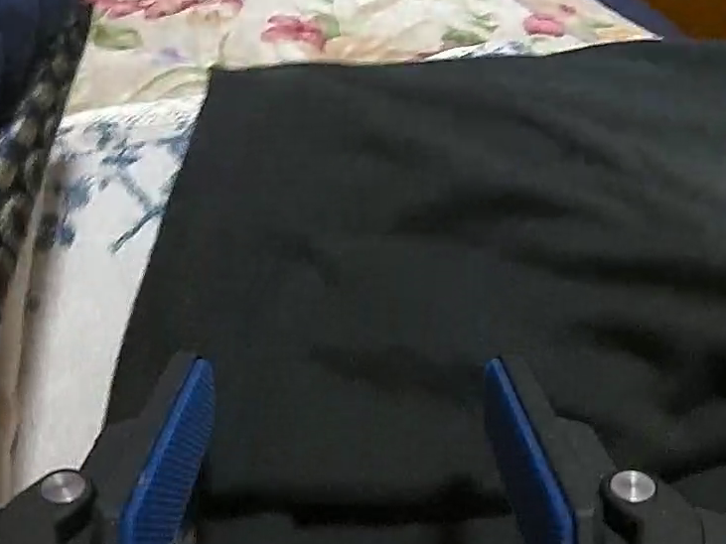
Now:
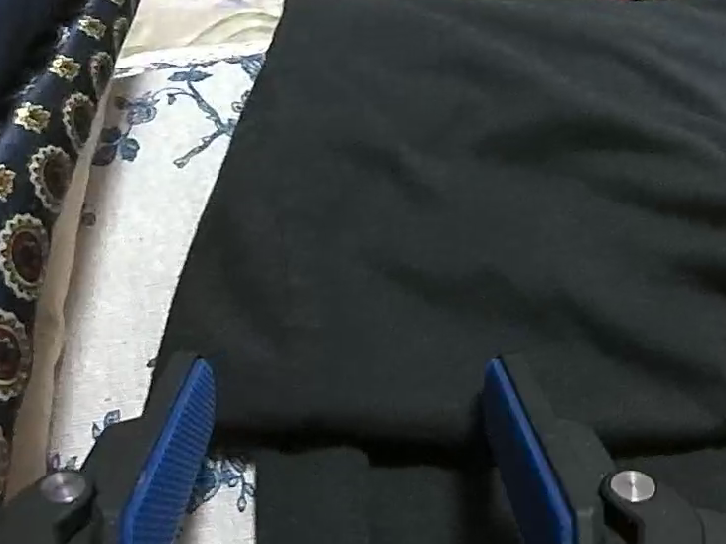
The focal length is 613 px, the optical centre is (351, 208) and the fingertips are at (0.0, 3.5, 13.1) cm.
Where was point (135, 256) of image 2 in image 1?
[77, 340]
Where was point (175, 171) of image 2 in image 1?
[109, 256]
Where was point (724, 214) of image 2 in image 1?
[632, 271]
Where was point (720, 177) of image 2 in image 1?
[629, 235]
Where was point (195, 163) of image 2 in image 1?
[127, 248]
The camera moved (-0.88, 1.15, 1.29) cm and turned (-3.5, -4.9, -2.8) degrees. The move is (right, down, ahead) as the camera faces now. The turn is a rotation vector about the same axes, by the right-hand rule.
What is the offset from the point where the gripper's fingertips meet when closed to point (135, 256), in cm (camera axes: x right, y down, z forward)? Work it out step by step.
Same point in image 1: (77, 340)
Lens distortion: too large to triangulate
Estimated depth ~ 16.2 cm
Right of the camera ~ -6.0 cm
Down from the camera ~ 1.3 cm
From the fingertips = (right, down, depth) - fingertips = (-6.0, 1.3, 16.2) - (0.0, 3.5, 13.1) = (-6.0, -2.2, 3.1) cm
Is that point where the fingertips would close? no
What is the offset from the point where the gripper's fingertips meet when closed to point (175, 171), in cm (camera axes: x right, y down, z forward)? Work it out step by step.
Same point in image 1: (109, 256)
Lens distortion: too large to triangulate
Estimated depth ~ 18.3 cm
Right of the camera ~ -5.4 cm
Down from the camera ~ -1.2 cm
From the fingertips = (right, down, depth) - fingertips = (-5.4, -1.2, 18.3) - (0.0, 3.5, 13.1) = (-5.4, -4.7, 5.2) cm
Is that point where the fingertips would close? no
